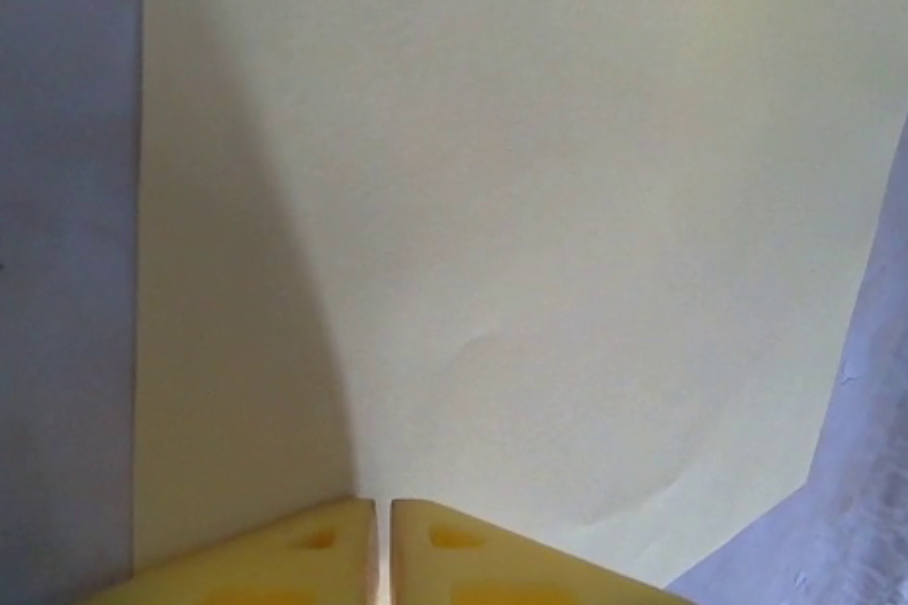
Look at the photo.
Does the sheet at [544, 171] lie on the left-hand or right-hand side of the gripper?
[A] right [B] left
A
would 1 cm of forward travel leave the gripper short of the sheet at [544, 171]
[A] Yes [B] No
A
